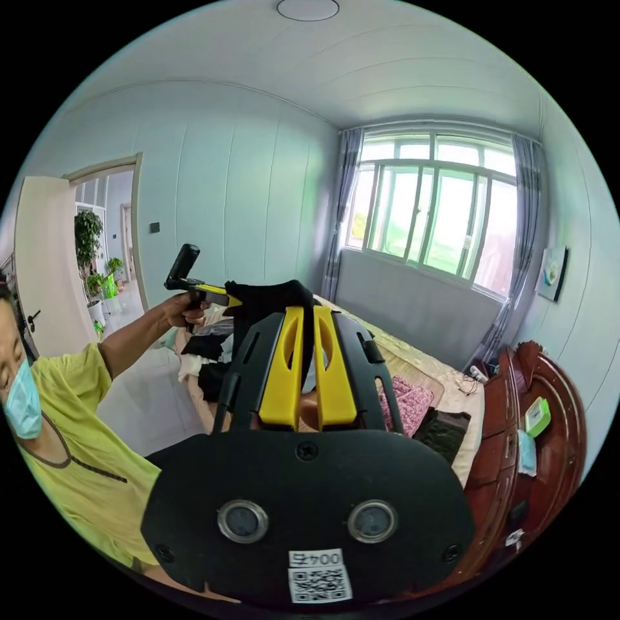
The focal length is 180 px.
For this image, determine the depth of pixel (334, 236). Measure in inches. 105.3 in
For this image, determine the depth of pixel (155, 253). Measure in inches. 54.5 in
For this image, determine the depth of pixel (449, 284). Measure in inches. 66.6 in
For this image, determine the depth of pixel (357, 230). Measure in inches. 100.7 in
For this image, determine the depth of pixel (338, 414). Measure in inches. 2.3 in
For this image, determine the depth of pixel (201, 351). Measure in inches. 41.3 in
